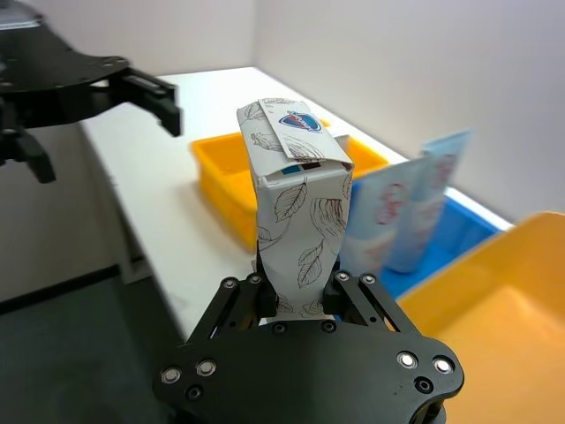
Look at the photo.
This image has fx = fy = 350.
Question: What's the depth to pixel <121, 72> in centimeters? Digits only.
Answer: 24.3

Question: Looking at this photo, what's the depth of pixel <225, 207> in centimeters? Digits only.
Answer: 47.0

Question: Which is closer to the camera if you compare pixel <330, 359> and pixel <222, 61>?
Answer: pixel <330, 359>

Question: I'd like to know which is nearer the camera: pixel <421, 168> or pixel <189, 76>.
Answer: pixel <421, 168>

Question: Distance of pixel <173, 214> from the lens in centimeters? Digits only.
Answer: 49.5

